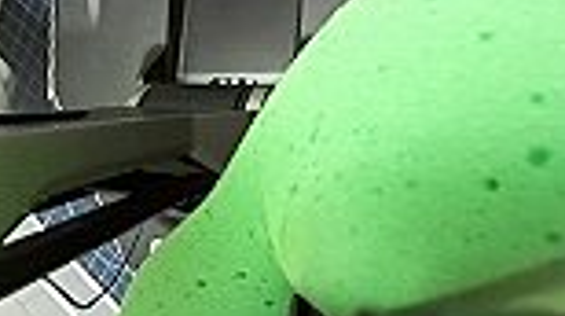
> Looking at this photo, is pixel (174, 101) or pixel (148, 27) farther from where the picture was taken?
Pixel (148, 27)
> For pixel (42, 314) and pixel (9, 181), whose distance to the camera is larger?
Pixel (42, 314)
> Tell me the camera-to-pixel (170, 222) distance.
44.1 cm
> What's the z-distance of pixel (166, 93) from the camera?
35.3 cm
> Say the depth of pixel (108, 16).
46.0 cm
